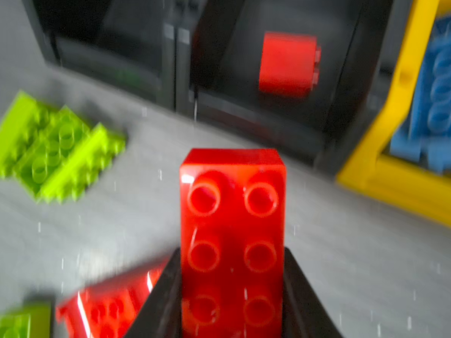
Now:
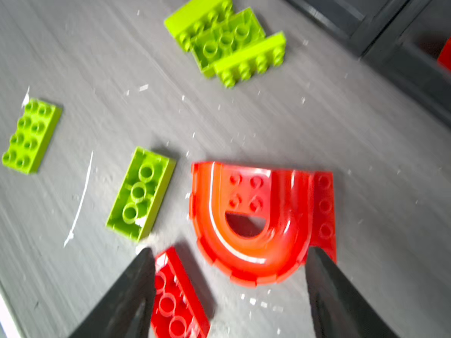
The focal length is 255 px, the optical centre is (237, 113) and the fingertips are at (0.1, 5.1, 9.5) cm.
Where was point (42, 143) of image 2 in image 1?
out of view
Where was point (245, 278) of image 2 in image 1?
out of view
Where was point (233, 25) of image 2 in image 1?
[56, 130]
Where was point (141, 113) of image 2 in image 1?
out of view
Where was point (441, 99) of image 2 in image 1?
[258, 134]
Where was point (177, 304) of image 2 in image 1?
out of view
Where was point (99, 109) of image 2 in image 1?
out of view
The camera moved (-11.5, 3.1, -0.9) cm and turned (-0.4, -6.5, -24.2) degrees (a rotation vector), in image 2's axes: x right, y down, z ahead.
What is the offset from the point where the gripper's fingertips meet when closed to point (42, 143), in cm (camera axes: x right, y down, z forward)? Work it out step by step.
Same point in image 1: out of view, so can't triangulate
Depth ≈ 25.1 cm
Right of the camera ≈ -19.2 cm
Down from the camera ≈ 2.8 cm
Offset = (right, down, depth) - fingertips = (-19.2, 2.8, 25.1) - (0.1, 5.1, 9.5) = (-19.3, -2.3, 15.6) cm
If I closed now, would that point be between the fingertips? no
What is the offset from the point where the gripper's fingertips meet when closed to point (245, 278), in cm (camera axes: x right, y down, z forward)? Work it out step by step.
Same point in image 1: out of view, so can't triangulate
Depth ≈ 18.9 cm
Right of the camera ≈ 0.7 cm
Down from the camera ≈ 11.4 cm
Offset = (right, down, depth) - fingertips = (0.7, 11.4, 18.9) - (0.1, 5.1, 9.5) = (0.6, 6.3, 9.4) cm
If I closed now, would that point be between the fingertips? no
